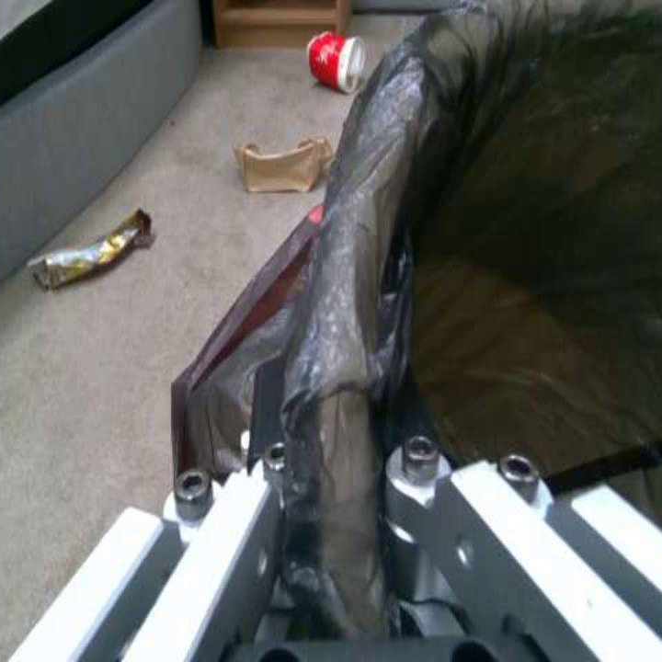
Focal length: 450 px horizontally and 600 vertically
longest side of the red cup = 13.9 cm
